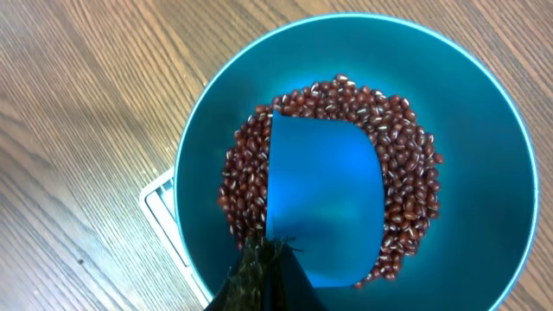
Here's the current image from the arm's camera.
* **extra depth of the spot at (x=331, y=118) over the spot at (x=213, y=86):** 42 mm
* **the spot at (x=234, y=164) range from camera:** 179 mm
* **distance from camera to the spot at (x=54, y=15):** 254 mm
* **the spot at (x=198, y=249) camera distance:** 144 mm
